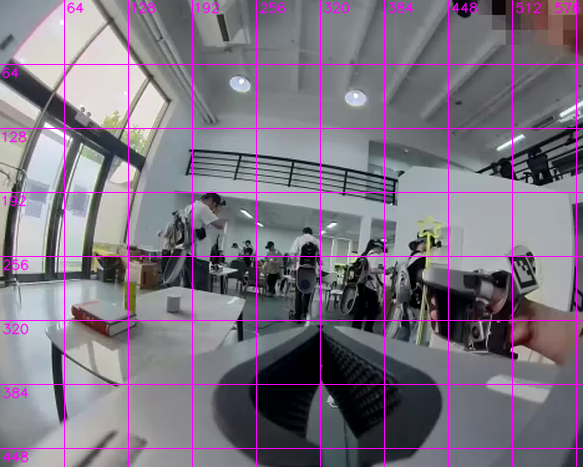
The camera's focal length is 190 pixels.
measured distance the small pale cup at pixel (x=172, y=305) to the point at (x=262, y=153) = 480 cm
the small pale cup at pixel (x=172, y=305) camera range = 95 cm
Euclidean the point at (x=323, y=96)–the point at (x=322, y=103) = 33 cm
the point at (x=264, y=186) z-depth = 478 cm
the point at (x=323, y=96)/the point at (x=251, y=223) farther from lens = the point at (x=251, y=223)
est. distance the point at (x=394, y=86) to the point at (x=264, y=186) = 464 cm
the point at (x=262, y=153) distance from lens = 499 cm
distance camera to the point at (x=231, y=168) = 502 cm
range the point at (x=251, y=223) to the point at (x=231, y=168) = 349 cm
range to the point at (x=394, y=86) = 399 cm
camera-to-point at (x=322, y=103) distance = 504 cm
